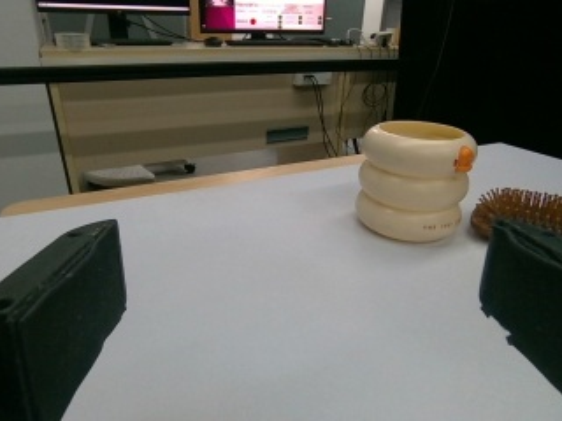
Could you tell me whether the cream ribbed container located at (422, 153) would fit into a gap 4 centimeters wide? No.
